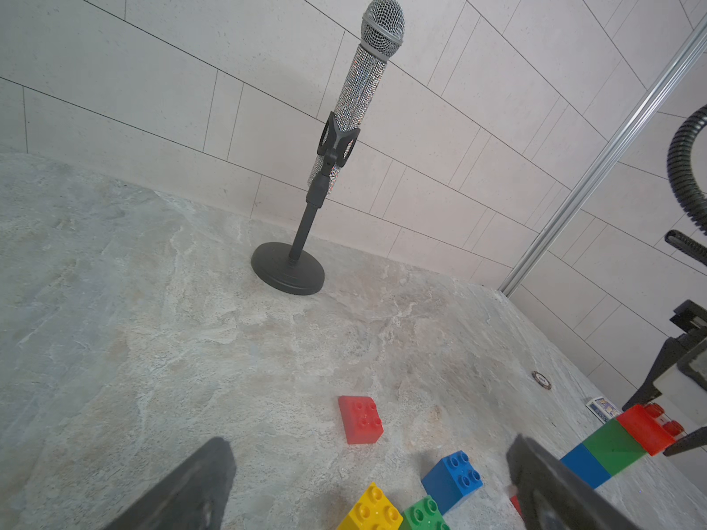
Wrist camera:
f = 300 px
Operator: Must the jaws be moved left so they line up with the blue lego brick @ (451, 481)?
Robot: no
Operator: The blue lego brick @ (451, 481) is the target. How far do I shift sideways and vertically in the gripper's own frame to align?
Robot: right by 6.7cm and down by 17.2cm
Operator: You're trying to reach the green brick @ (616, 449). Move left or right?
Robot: right
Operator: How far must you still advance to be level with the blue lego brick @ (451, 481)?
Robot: 9.1cm
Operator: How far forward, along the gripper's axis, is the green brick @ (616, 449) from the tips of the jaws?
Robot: 13.2cm
